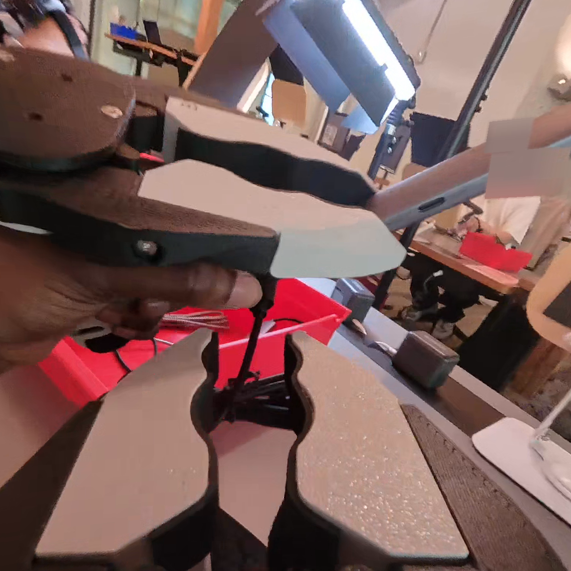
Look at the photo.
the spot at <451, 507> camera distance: 7 cm
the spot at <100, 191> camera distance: 11 cm
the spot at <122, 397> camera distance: 9 cm
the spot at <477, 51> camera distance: 497 cm
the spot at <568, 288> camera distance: 50 cm
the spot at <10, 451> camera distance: 26 cm
